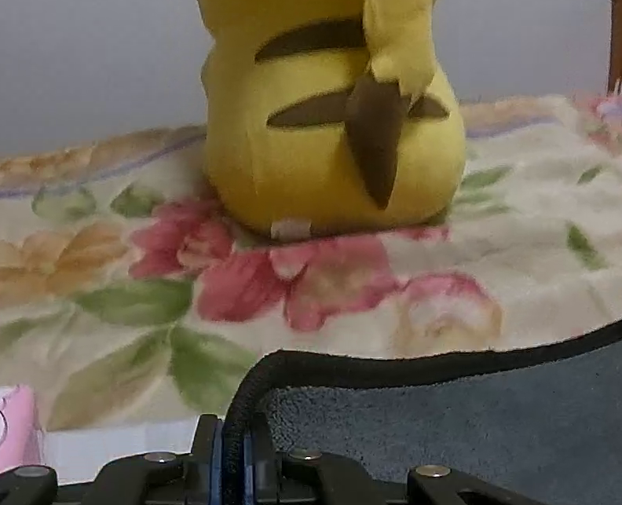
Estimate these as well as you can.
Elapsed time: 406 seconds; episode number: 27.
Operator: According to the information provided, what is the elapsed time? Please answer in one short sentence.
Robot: The elapsed time is 406 seconds.
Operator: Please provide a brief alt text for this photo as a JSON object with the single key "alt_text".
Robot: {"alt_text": "A robot gripper with a grey cloth in front of a yellow plush toy seen from behind on floral bedding."}
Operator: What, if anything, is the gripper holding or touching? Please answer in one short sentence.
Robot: The gripper is holding a grey cloth with a black edge.
Operator: I'd like the distance from the camera to the bed at pixel (75, 283).
Robot: about 40.8 cm
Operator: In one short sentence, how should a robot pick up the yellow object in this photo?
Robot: It should grasp the soft body gently and avoid pulling on the tail.
Operator: Let me know the depth of the surface at (336, 82).
Robot: about 41.2 cm
